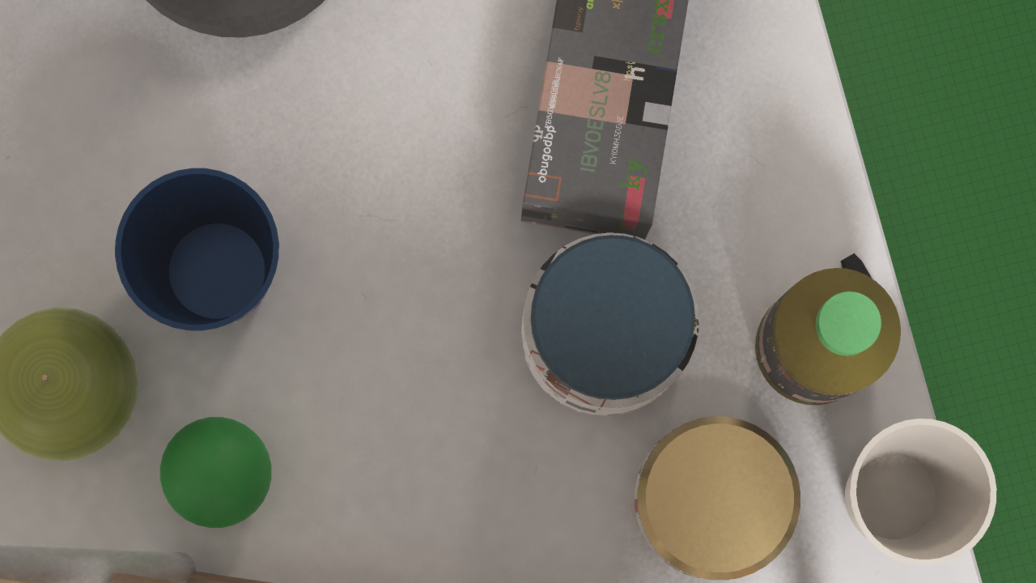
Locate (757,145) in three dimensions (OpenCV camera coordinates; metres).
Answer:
(0.129, -0.079, 1.336)

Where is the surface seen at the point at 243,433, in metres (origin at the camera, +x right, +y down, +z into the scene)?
(-0.141, 0.073, 1.272)

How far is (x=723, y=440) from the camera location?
50.51 inches

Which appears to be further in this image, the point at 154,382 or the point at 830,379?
the point at 154,382

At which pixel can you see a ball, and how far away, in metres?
[215, 472], 1.255 metres

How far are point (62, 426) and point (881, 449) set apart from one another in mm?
420

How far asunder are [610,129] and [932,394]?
0.74 m

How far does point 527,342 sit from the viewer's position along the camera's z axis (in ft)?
4.08

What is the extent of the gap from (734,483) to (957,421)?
0.69 m

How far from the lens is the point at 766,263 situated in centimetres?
132.9

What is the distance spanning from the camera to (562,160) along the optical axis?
126.2 centimetres

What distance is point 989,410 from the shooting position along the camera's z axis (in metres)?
1.93

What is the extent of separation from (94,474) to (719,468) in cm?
33.1

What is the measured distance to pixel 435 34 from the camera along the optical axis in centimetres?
134.0

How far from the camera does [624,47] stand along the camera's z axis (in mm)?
1269

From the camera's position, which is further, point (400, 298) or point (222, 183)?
point (400, 298)

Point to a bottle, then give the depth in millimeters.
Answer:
(828,337), 1191 millimeters

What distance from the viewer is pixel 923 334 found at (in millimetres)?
1938
